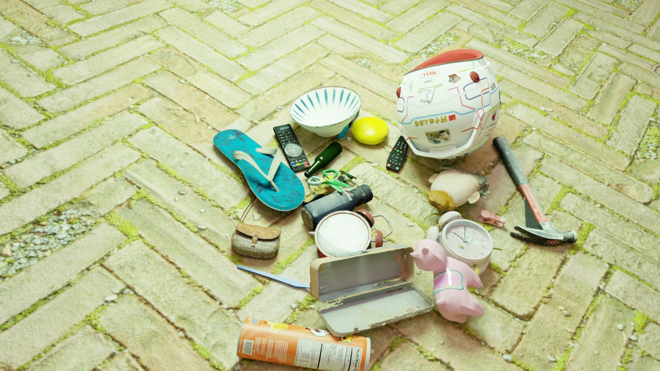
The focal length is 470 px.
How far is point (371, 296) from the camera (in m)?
0.790
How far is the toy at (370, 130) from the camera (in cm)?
118.0
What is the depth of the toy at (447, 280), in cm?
86.2
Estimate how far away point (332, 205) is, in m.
0.967
